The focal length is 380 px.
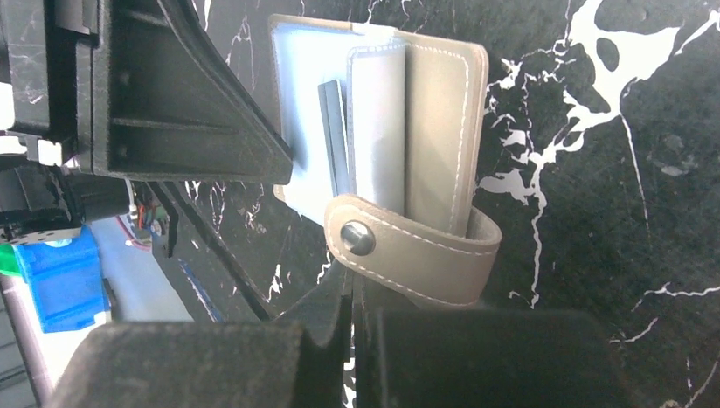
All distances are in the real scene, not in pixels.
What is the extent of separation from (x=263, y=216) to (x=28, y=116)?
148 mm

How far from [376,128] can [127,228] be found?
0.53 metres

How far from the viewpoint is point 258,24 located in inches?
8.53

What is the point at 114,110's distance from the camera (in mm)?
139

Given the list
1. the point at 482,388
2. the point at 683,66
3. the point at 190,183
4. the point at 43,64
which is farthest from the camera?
the point at 190,183

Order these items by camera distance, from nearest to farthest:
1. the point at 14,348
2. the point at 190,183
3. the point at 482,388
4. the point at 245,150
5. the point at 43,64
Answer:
the point at 482,388 → the point at 43,64 → the point at 245,150 → the point at 190,183 → the point at 14,348

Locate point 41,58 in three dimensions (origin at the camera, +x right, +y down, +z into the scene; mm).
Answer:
(-104, -48, 123)

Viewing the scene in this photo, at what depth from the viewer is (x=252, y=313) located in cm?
32.0

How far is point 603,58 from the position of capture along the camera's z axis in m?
0.11

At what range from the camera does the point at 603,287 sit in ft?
0.40

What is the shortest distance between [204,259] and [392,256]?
318 mm

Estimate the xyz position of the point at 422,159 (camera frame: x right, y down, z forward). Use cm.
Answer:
(1.9, -1.3, 11.5)

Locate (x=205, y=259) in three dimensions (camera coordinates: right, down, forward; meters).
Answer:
(-0.149, 0.054, 0.365)

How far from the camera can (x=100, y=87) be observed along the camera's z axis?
133 millimetres

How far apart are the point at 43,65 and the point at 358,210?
0.12 metres

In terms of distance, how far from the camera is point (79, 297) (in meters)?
0.76

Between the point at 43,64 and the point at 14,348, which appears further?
the point at 14,348

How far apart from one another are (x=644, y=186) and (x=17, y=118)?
0.20 metres

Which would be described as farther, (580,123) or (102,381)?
(580,123)

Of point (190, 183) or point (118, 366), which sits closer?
point (118, 366)

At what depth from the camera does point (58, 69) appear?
129 millimetres

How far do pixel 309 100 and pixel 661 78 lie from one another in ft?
0.43

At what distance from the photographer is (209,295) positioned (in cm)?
38.1
